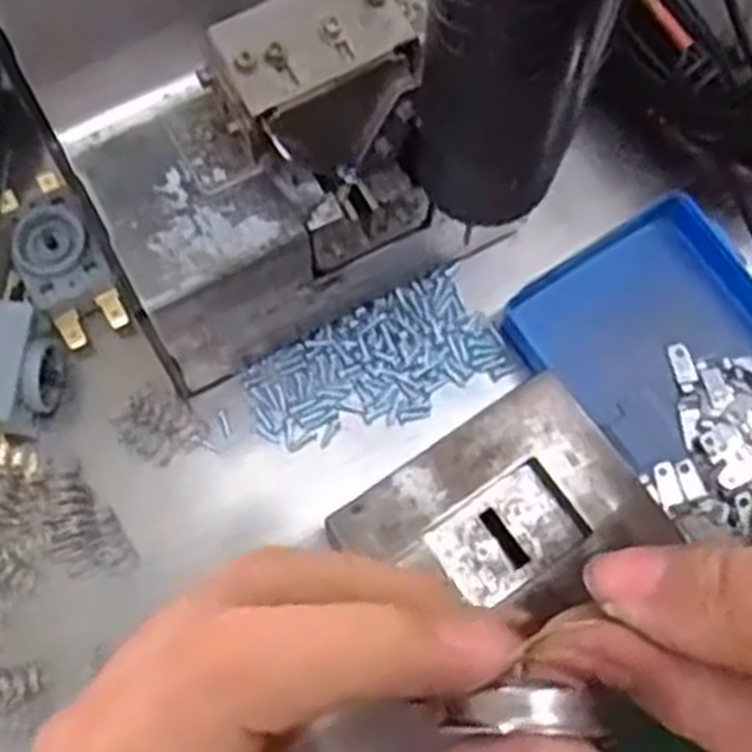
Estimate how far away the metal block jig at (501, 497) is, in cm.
28.2
